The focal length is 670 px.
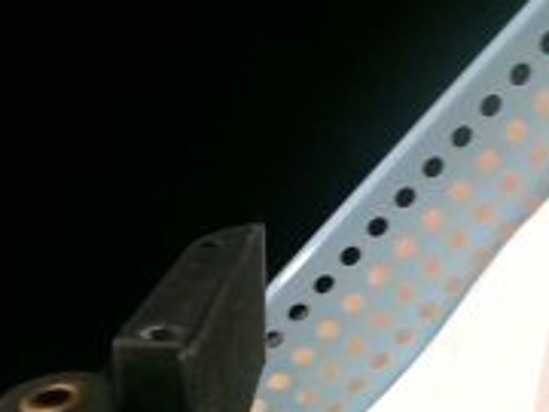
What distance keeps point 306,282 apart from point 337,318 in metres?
0.023

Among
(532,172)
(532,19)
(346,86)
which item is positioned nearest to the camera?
(532,19)

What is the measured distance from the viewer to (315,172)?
94.0 centimetres

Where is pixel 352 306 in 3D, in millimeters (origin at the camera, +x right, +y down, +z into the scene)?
(31, 40, 261)

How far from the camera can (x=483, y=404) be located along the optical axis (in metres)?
0.235

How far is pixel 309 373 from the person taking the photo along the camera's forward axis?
272 millimetres

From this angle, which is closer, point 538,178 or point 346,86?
point 538,178

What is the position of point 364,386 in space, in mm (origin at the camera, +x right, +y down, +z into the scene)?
(39, 77, 280)

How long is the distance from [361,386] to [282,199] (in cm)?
68.0

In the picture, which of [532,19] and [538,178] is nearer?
[532,19]

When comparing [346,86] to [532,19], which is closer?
[532,19]

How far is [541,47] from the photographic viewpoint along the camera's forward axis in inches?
8.95

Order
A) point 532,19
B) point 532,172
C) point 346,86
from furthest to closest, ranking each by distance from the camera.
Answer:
point 346,86 → point 532,172 → point 532,19

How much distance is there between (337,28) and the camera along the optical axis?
2.752 feet

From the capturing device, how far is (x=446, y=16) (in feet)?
2.816

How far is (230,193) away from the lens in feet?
3.068

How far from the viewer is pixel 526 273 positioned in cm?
24.3

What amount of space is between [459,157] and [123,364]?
7.52 inches

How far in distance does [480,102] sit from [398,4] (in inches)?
25.55

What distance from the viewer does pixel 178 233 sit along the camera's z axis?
954mm

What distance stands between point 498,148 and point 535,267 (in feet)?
0.155

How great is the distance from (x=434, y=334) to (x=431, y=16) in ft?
2.193

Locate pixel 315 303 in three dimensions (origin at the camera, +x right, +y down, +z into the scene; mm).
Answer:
(17, 38, 257)
